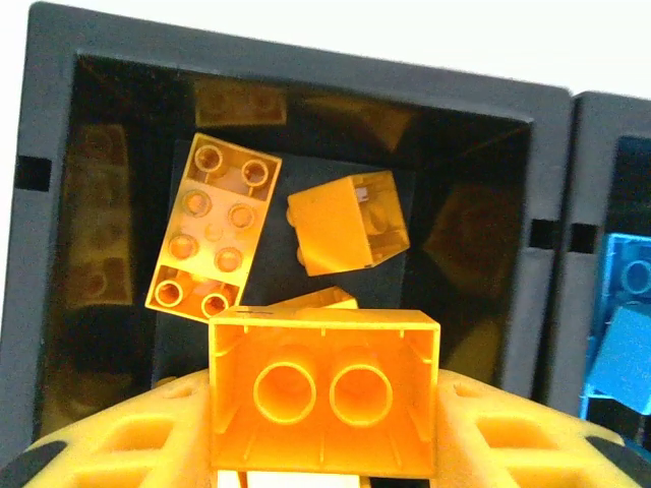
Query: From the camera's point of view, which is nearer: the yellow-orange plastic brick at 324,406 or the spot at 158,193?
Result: yellow-orange plastic brick at 324,406
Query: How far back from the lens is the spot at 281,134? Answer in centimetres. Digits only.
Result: 13.0
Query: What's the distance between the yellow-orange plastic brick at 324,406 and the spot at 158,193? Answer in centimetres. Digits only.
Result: 10.1
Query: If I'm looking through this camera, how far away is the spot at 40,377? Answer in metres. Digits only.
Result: 0.084
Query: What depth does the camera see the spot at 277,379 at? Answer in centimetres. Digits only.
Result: 8.8
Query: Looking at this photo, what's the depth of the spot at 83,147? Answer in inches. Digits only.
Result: 3.5
